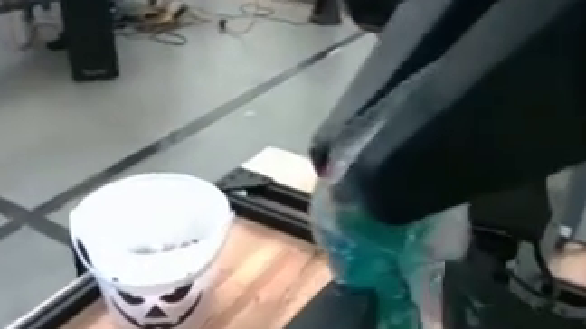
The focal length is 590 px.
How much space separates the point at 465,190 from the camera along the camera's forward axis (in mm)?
90

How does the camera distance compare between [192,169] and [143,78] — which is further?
[143,78]

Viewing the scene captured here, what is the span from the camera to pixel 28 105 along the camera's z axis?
3.10m

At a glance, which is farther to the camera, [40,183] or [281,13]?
[281,13]

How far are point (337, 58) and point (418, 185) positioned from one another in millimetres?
3833

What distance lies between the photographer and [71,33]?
3.31 metres

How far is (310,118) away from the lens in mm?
3062

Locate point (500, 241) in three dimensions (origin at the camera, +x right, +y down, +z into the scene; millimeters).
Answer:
(232, 86, 632)

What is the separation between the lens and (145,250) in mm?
646

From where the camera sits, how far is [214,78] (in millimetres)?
3485

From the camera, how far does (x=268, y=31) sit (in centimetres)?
424.7

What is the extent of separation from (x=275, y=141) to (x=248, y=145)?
0.438ft

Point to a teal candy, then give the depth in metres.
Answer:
(386, 261), 0.091 metres

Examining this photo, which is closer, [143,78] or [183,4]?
[143,78]

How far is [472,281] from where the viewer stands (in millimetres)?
91

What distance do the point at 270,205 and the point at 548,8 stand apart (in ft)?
2.37

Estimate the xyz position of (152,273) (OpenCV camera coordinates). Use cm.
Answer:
(-12.7, 10.2, 55.5)

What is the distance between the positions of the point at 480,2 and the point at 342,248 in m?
0.05
